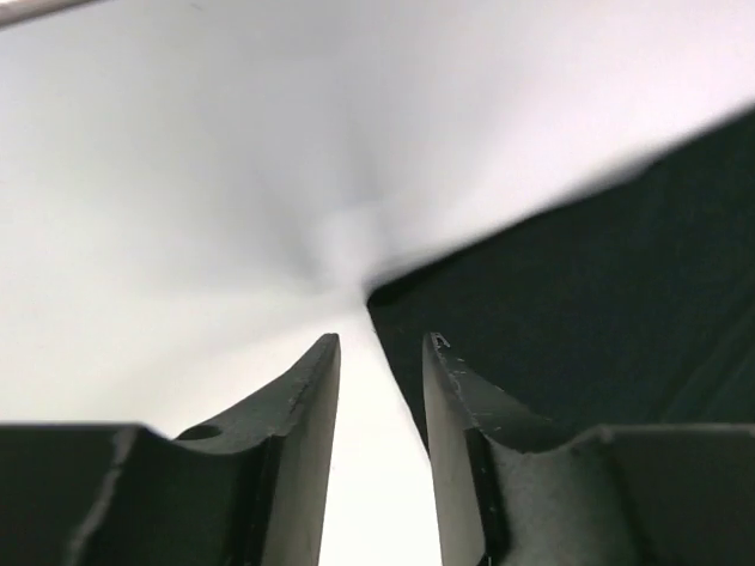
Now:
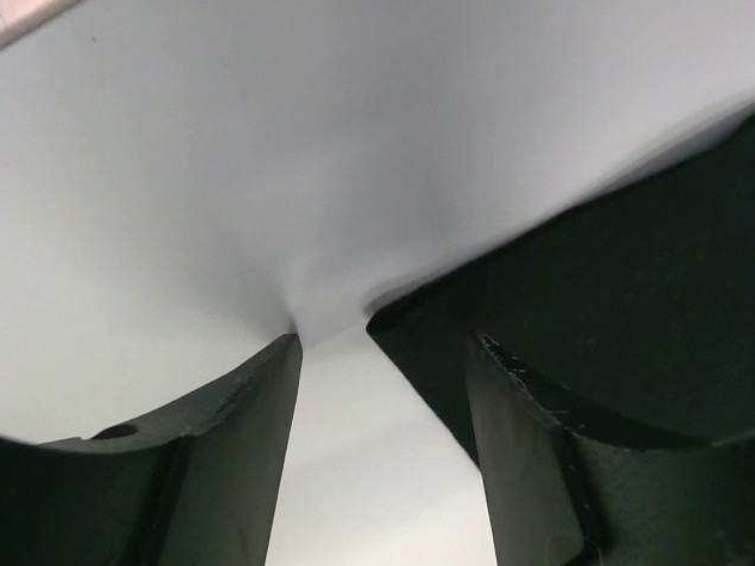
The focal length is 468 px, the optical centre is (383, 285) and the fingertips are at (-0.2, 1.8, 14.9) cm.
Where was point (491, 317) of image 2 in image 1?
[455, 312]
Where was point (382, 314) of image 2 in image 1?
[378, 293]
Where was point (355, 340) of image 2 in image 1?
[356, 317]
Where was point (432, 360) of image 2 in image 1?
[413, 344]
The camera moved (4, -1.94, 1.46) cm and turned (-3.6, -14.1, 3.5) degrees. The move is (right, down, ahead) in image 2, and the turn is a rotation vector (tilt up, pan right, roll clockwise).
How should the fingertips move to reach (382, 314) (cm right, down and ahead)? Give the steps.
Same point in image 1: (378, 293)
Lens distortion: small
Without the rotation = (378, 293) rotated by (3.6, 14.1, -3.5) degrees = (495, 260)
Shift in x = 495 - 382 = 113 px
Pixels from centre = 495 - 383 = 112 px
Depth = (focal length * move right - pixels from centre * move ahead) / shift = (468 * 4 - 112 * 1.46) / 113 = (1872 - 163.52) / 113 = 1708.48 / 113 = 15.1 cm
Right of the camera = (x - centre x) * depth / focal length = (382 - 383) * 15.1 / 468 = 0.0 cm
Down from the camera = (y - centre y) * depth / focal length = (314 - 285) * 15.1 / 468 = 0.9 cm
From the fingertips = (right, down, depth) - fingertips = (0.0, 0.9, 15.1) - (-0.2, 1.8, 14.9) = (0.2, -0.9, 0.2) cm
If I closed now, would that point be between the fingertips? maybe
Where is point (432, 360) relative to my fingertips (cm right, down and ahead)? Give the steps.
Same point in image 1: (413, 344)
Lens distortion: small
Without the rotation = (413, 344) rotated by (3.6, 14.1, -3.5) degrees = (535, 311)
Shift in x = 535 - 432 = 103 px
Pixels from centre = 535 - 383 = 152 px
Depth = (focal length * move right - pixels from centre * move ahead) / shift = (468 * 4 - 152 * 1.46) / 103 = (1872 - 221.92) / 103 = 1650.08 / 103 = 16.0 cm
Right of the camera = (x - centre x) * depth / focal length = (432 - 383) * 16.0 / 468 = 1.7 cm
Down from the camera = (y - centre y) * depth / focal length = (360 - 285) * 16.0 / 468 = 2.6 cm
From the fingertips = (right, down, depth) - fingertips = (1.7, 2.6, 16.0) - (-0.2, 1.8, 14.9) = (1.9, 0.8, 1.1) cm
If I closed now, would that point be between the fingertips? maybe
